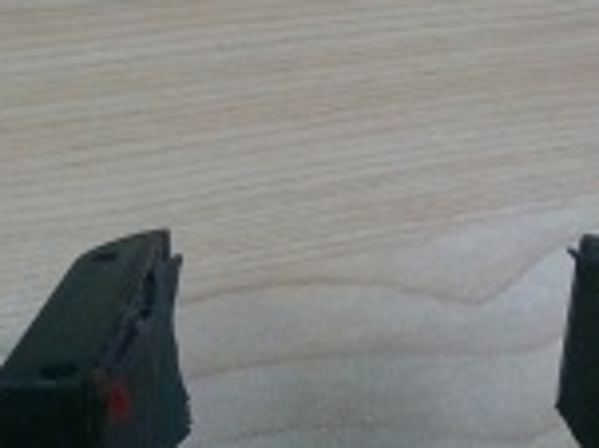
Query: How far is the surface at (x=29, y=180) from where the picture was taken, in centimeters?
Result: 15.3
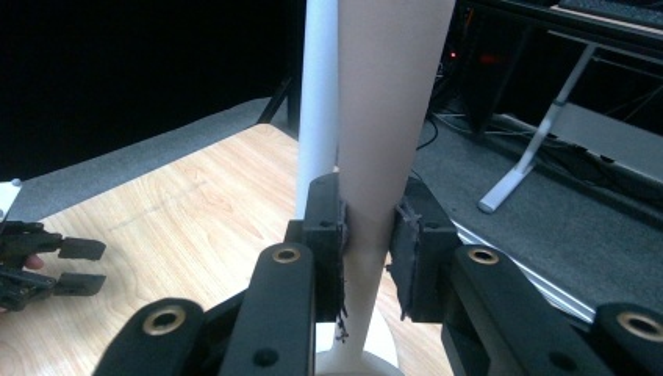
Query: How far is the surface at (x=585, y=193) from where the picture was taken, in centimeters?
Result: 153.9
